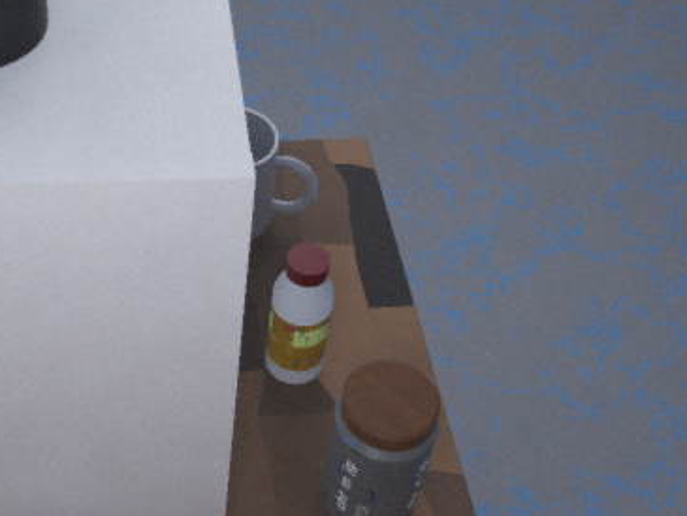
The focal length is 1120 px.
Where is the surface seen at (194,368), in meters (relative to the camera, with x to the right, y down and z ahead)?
(-0.081, 0.060, 0.612)

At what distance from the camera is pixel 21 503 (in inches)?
26.94

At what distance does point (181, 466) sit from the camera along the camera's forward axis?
681 mm

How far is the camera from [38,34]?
0.559 m

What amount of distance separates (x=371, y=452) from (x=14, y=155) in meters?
0.301

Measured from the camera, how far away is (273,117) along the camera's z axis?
2439mm

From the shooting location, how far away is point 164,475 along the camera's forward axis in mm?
685

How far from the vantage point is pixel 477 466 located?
1.896m

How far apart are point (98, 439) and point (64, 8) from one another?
246 mm

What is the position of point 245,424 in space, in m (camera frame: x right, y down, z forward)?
(-0.070, 0.119, 0.810)

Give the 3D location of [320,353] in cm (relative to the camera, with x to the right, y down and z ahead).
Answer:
(-1.7, 6.9, 82.7)

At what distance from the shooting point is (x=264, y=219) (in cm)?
93.1

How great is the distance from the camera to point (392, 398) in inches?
27.59

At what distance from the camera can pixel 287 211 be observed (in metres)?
0.931
